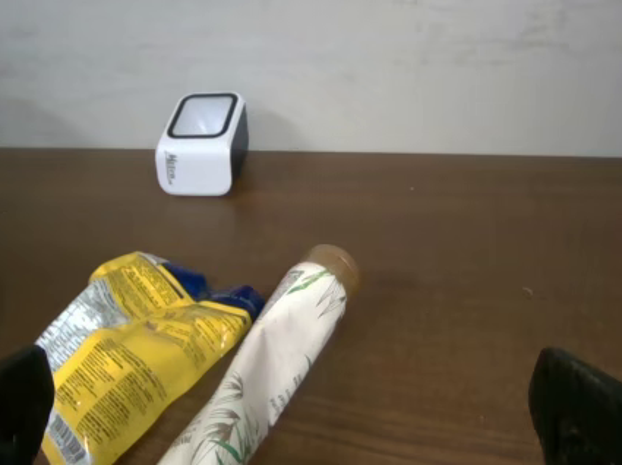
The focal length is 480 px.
Input: Tell me how far the end effector's fingertips are from the white tube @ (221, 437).
(A) 1.3 in
(B) 5.9 in
(C) 0.6 in
(D) 2.7 in
Output: B
Input: For alignment with the yellow packet, is a left correction of the hand required?
(A) No
(B) Yes
Output: B
Input: Along the approach vector, what's the offset from the TCP to the yellow packet?
(A) 6.1 in
(B) 12.6 in
Output: A
